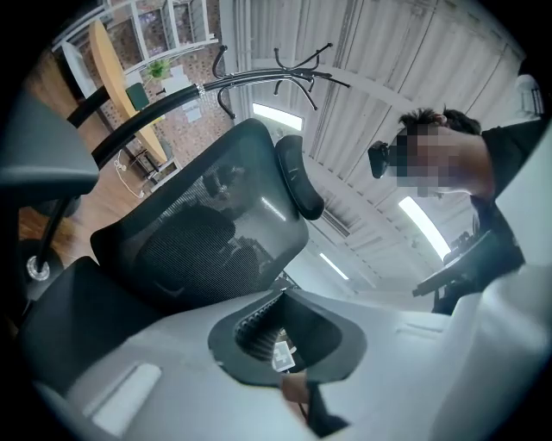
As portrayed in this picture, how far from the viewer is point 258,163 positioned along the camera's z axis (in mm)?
338

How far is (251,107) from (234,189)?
303.0cm

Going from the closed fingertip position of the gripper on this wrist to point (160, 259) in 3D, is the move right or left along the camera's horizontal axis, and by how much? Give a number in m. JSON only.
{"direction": "left", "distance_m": 0.231}

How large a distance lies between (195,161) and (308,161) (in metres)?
2.653

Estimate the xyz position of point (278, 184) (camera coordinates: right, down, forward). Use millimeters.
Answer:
(-3, -125, 413)

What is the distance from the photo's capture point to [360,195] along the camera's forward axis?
7.037 ft

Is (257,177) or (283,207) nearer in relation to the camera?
(257,177)

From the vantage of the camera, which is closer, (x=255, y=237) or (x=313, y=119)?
(x=255, y=237)

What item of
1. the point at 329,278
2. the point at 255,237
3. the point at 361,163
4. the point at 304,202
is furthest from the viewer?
the point at 329,278

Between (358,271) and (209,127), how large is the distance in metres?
5.146

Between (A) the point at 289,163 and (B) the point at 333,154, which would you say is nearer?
(A) the point at 289,163

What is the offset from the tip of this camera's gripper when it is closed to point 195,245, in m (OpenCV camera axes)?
(-0.181, -0.006, 0.129)

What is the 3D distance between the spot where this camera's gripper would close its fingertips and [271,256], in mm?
325

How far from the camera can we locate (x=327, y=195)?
277.5 centimetres

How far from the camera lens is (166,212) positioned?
19.3 centimetres

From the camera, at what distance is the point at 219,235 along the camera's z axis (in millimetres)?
282

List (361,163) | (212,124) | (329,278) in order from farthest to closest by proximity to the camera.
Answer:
(329,278) → (212,124) → (361,163)

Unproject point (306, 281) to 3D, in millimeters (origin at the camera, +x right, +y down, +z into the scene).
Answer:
(913, 1950, 4074)

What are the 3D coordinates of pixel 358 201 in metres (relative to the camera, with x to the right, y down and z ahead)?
(1.446, -0.400, 2.150)

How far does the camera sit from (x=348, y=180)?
7.100 feet

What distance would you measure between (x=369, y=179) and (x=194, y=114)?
11.195 feet

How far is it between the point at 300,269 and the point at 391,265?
2661mm

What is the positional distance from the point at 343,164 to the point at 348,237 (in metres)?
1.889

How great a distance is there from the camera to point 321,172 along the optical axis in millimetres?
2400

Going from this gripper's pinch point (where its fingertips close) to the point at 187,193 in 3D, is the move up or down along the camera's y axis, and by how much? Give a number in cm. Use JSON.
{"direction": "up", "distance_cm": 11.1}

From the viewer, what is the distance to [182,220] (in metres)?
0.216

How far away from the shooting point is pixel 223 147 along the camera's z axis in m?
0.258
